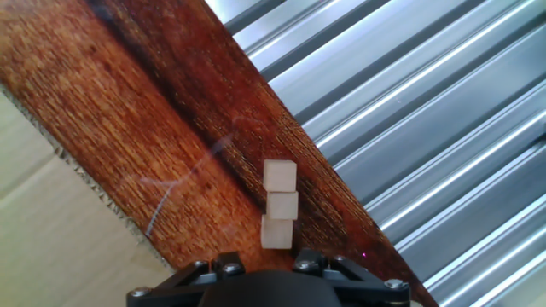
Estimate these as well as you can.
Prompt: I'd like to know the width of the block seen at 279,169.
Response: 2.2 centimetres, roughly.

Prompt: How far does the block seen at 279,169 lie from the point of view of this shot?
Response: Roughly 25.8 centimetres from the viewpoint.

